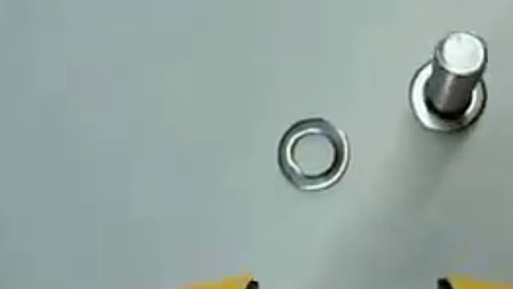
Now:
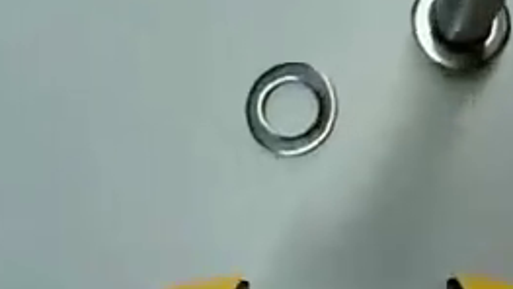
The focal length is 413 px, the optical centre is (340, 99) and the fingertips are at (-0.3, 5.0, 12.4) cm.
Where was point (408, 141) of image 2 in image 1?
[405, 185]
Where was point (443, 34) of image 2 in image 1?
[433, 104]
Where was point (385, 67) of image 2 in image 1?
[388, 125]
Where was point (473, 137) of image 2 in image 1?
[455, 184]
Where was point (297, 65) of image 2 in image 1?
[318, 121]
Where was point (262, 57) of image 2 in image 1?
[291, 111]
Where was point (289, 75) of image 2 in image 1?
[312, 128]
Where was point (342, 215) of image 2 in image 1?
[351, 240]
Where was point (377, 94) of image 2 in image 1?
[381, 145]
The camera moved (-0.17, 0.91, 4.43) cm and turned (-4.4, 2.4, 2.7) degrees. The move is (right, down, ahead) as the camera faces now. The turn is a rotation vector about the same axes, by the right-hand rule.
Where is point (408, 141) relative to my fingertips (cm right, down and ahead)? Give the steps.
Match in image 1: (405, 185)
Lens distortion: small
With the camera's turn undone = (405, 185) rotated by (4.4, -2.4, -2.7) degrees = (390, 149)
Disparity in x = 390 - 408 = -18 px
Pixels from centre = 390 - 340 = 50 px
Depth = (focal length * move right - pixels from centre * move ahead) / disparity = (413 * (-0.17) - 50 * 4.43) / (-18) = (-70.21 - 221.5) / (-18) = -291.71 / (-18) = 16.2 cm
Right of the camera = (x - centre x) * depth / focal length = (408 - 340) * 16.2 / 413 = 2.7 cm
Down from the camera = (y - centre y) * depth / focal length = (141 - 99) * 16.2 / 413 = 1.6 cm
Offset = (right, down, depth) - fingertips = (2.7, 1.6, 16.2) - (-0.3, 5.0, 12.4) = (3.0, -3.4, 3.8) cm
Between the fingers? no
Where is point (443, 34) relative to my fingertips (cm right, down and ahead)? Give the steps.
Match in image 1: (433, 104)
Lens distortion: too large to triangulate
Estimated depth ≈ 14.1 cm
Right of the camera = (x - centre x) * depth / focal length = (443 - 340) * 14.1 / 413 = 3.5 cm
Down from the camera = (y - centre y) * depth / focal length = (34 - 99) * 14.1 / 413 = -2.2 cm
Offset = (right, down, depth) - fingertips = (3.5, -2.2, 14.1) - (-0.3, 5.0, 12.4) = (3.8, -7.2, 1.7) cm
Between the fingers? no
